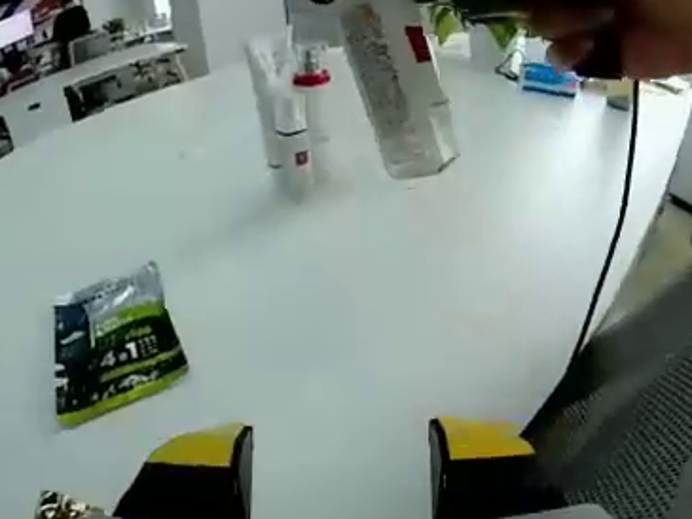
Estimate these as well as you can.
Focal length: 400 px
distance from the white tube at column 273, row 116 to the point at column 226, row 438: 36 cm.
the red collar at column 309, row 80 distance from viewpoint: 40 cm.
distance camera to the white tube at column 273, row 116: 39 cm.
